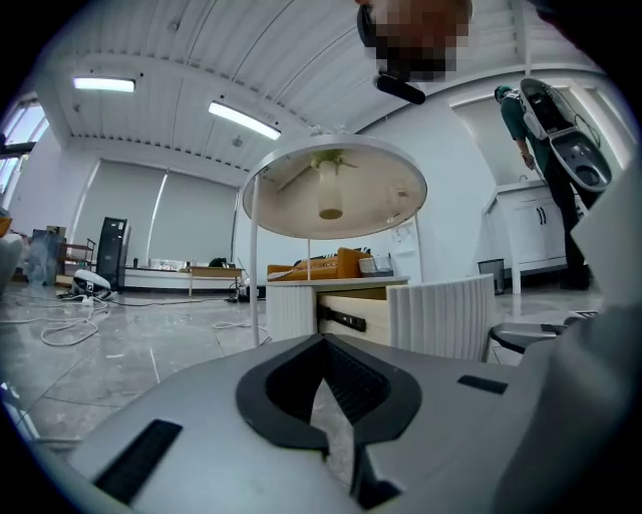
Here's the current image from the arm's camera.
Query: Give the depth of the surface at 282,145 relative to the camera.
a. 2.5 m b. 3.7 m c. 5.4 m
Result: a
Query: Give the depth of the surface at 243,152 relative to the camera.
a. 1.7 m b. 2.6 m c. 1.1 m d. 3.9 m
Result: b
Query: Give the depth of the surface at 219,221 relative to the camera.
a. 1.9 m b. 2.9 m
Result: b
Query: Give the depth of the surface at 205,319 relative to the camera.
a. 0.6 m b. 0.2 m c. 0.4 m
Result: a
